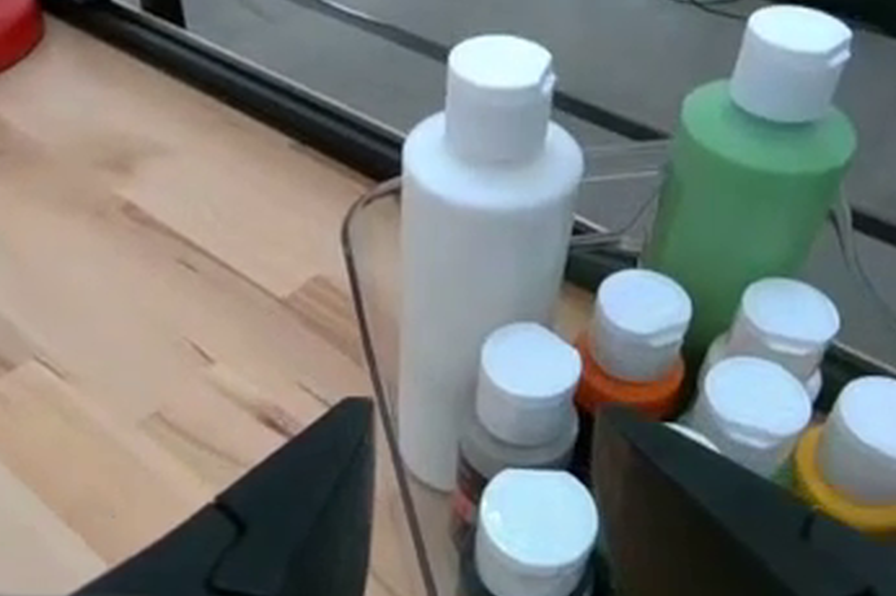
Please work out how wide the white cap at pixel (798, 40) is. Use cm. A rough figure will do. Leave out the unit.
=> 3
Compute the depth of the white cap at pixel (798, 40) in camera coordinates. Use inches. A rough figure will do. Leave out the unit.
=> 9
